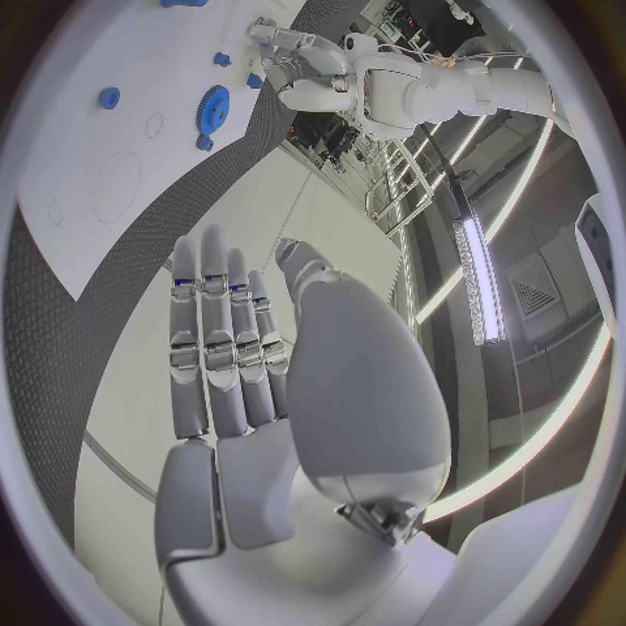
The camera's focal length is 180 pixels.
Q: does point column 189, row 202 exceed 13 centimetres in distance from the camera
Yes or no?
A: yes
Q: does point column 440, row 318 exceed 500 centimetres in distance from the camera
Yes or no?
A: no
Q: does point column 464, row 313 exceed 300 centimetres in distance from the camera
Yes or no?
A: no
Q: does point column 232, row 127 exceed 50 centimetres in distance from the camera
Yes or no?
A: no
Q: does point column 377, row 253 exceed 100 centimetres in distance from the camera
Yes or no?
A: yes
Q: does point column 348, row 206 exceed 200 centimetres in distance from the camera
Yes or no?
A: no
